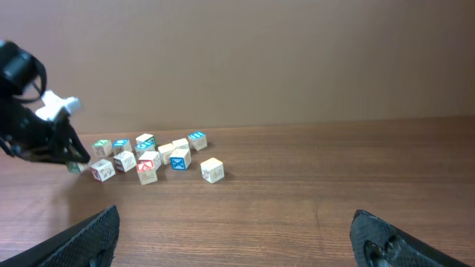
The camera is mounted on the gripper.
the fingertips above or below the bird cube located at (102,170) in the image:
below
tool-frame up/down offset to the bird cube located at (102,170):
down: 183mm
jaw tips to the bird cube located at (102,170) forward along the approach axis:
309mm
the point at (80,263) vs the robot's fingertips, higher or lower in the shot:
lower
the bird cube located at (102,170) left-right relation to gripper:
left
